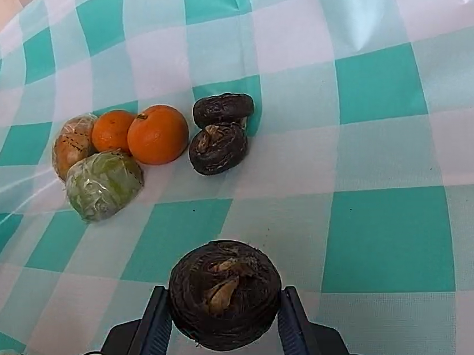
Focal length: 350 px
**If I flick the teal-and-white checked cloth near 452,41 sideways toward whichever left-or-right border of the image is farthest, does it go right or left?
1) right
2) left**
2)

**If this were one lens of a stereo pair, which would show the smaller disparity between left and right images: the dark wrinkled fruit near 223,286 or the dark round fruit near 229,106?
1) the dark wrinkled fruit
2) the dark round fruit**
2)

